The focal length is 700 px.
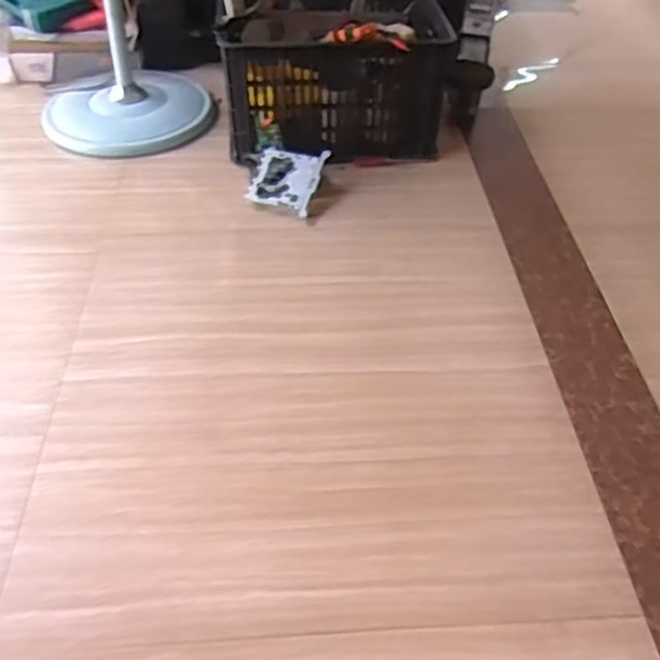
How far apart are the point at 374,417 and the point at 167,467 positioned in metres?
0.319

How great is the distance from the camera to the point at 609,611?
88.8 cm

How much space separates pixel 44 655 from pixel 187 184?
1018 millimetres

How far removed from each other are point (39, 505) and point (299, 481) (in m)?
0.360

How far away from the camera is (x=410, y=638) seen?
0.862m

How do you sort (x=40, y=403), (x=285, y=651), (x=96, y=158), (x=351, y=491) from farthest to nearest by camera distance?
(x=96, y=158)
(x=40, y=403)
(x=351, y=491)
(x=285, y=651)

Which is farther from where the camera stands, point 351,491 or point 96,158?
point 96,158

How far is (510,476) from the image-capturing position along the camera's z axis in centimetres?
101.2

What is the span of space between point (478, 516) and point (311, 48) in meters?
0.996

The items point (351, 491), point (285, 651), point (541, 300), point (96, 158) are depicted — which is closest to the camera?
point (285, 651)

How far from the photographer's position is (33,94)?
1963mm

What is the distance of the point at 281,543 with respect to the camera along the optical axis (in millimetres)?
940

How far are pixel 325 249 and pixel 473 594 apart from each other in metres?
0.708

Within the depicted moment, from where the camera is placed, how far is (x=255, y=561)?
3.028 ft

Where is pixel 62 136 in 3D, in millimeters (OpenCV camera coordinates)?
(-655, -473, 1712)

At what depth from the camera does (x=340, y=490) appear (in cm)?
100.5

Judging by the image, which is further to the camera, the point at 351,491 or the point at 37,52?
the point at 37,52

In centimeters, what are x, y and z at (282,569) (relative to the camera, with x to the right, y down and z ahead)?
(-6.1, 31.2, 91.6)

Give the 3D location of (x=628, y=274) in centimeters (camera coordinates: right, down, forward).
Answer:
(59.8, -11.1, 138.1)

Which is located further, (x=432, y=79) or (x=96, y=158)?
(x=96, y=158)

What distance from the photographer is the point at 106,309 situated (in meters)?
1.261

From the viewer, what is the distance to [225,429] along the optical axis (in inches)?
41.96

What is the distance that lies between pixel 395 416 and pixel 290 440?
0.557ft
